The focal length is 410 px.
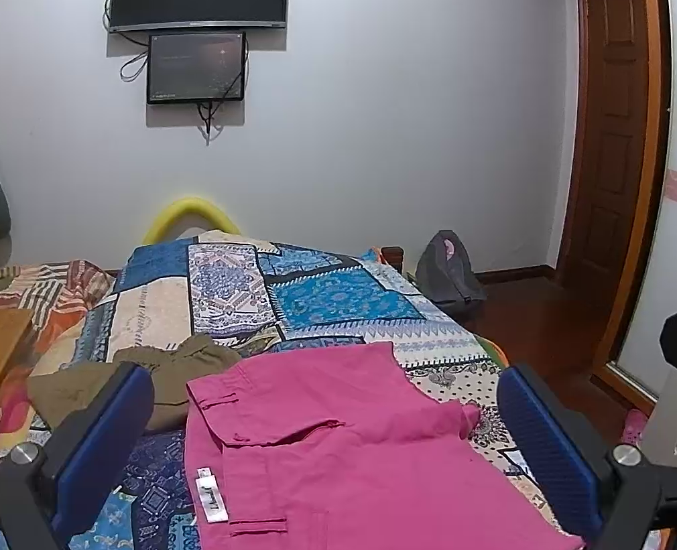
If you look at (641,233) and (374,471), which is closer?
(374,471)

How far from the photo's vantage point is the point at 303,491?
328 mm

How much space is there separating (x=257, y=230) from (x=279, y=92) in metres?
0.618

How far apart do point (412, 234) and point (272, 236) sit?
0.713 m

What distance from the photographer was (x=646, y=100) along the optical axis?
1.521 meters

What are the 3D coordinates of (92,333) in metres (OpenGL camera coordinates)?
(-0.492, -0.126, -0.716)

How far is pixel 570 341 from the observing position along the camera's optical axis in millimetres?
1729

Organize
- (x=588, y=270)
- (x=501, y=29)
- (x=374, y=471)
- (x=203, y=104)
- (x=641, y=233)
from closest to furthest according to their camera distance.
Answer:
1. (x=374, y=471)
2. (x=641, y=233)
3. (x=203, y=104)
4. (x=501, y=29)
5. (x=588, y=270)

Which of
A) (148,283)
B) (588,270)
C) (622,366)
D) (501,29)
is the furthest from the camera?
(588,270)

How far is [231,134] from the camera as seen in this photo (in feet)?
5.300

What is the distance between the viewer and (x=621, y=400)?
125.5 centimetres

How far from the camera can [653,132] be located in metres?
1.021

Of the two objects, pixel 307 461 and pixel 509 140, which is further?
pixel 509 140

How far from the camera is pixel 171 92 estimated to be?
140.6 centimetres

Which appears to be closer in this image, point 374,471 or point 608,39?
point 374,471

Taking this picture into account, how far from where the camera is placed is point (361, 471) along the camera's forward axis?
0.364 meters

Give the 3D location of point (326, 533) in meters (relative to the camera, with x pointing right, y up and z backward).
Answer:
(-0.008, -0.204, -0.278)

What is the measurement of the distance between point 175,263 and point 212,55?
3.206ft

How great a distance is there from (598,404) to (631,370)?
7.35 inches

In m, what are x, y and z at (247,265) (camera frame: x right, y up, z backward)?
(-0.216, 0.021, -0.960)

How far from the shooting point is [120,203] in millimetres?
1567

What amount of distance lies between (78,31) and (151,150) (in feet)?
2.117

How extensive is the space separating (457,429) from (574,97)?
7.687ft
